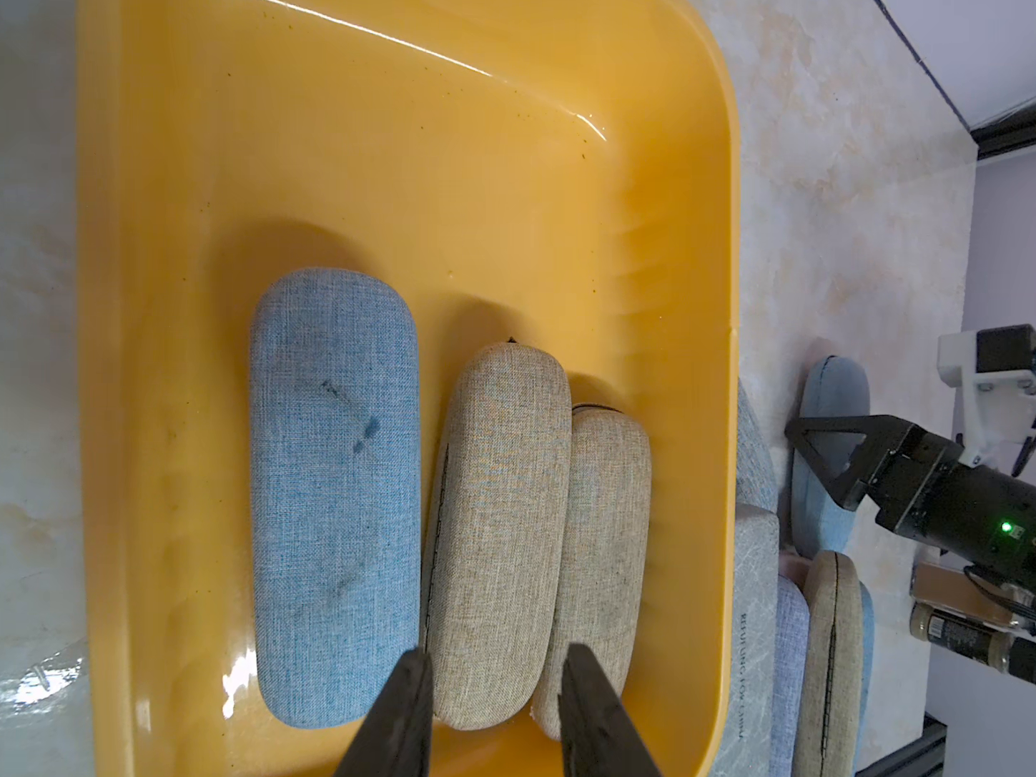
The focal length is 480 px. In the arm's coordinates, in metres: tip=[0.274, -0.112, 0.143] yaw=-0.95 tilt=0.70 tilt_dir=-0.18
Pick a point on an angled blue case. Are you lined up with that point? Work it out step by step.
Angled blue case: at (334, 339)
Spot straight below the gripper: (360, 563)
Error right in the image ≈ -0.008 m
Error up in the image ≈ 0.073 m
Image right, in the arm's axes = (cos(yaw), sin(yaw)) = (cos(-0.95), sin(-0.95)) = (0.582, -0.813)
Image up, in the arm's axes = (-sin(yaw), cos(yaw)) = (0.813, 0.582)
Move = error right × image right + error up × image up = -0.008 × (0.582, -0.813) + 0.073 × (0.813, 0.582) = (0.055, 0.049) m
Target = tip + move = (0.274, -0.112) + (0.055, 0.049) = (0.329, -0.063) m
Distance to move = √(0.055² + 0.049²) = 0.074 m
Lined up (within 0.02 m)? 0.074 ≥ 0.02, so no
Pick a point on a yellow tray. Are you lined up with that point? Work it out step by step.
Yellow tray: at (482, 149)
Spot straight below the gripper: (360, 563)
Error right in the image ≈ 0.070 m
Error up in the image ≈ 0.168 m
Image right, in the arm's axes = (cos(yaw), sin(yaw)) = (cos(-0.95), sin(-0.95)) = (0.582, -0.813)
Image up, in the arm's axes = (-sin(yaw), cos(yaw)) = (0.813, 0.582)
Move = error right × image right + error up × image up = 0.070 × (0.582, -0.813) + 0.168 × (0.813, 0.582) = (0.177, 0.041) m
Target = tip + move = (0.274, -0.112) + (0.177, 0.041) = (0.451, -0.071) m
Distance to move = √(0.177² + 0.041²) = 0.182 m
Lined up (within 0.02 m)? 0.182 ≥ 0.02, so no
